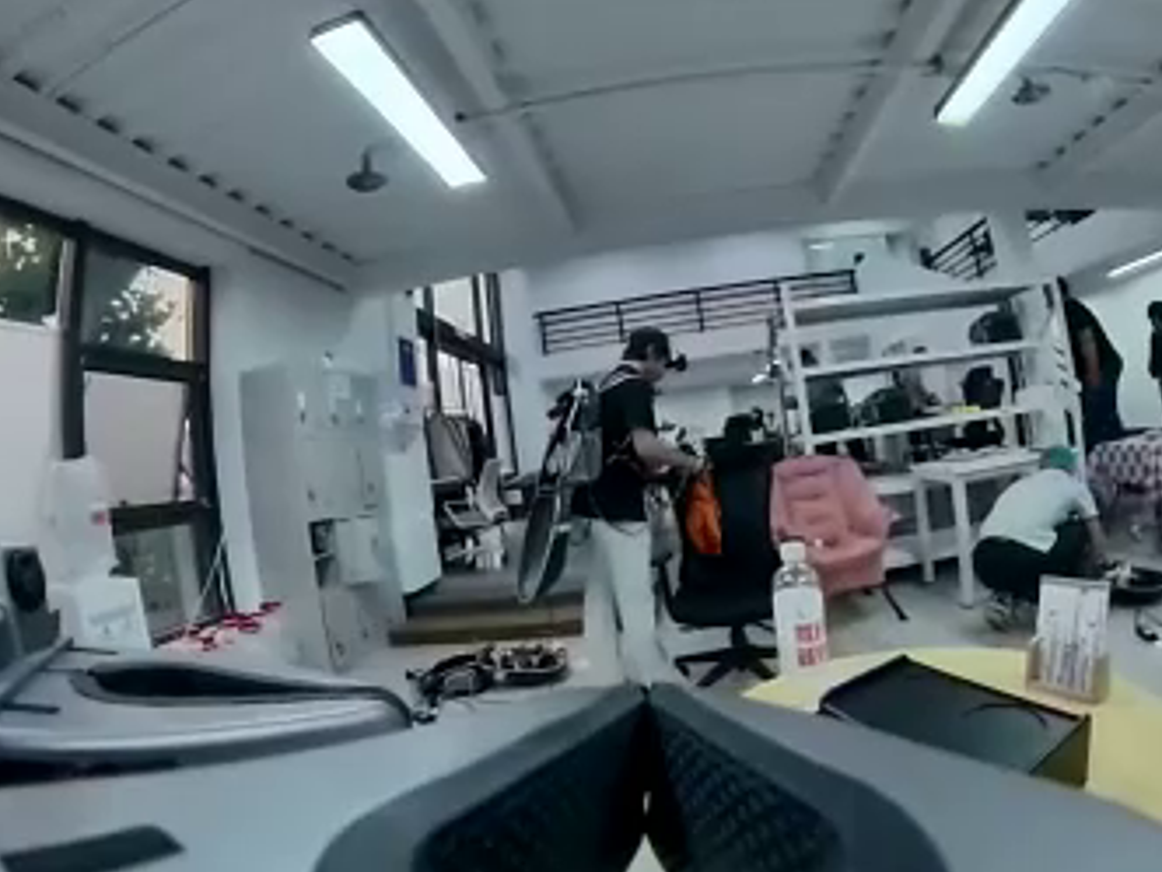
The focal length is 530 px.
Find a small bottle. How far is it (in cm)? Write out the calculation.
Pixel: (799, 611)
Edges: (794, 540), (803, 666)
Size in the image = √((803 − 794)² + (666 − 540)²) = 126 px
Real size ≈ 16.3 cm
Depth = focal length × real size ÷ size in the image = 530 × 16.3 ÷ 126 = 68.6 cm
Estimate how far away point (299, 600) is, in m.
2.577
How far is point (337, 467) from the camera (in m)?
2.970
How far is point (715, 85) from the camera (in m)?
2.450
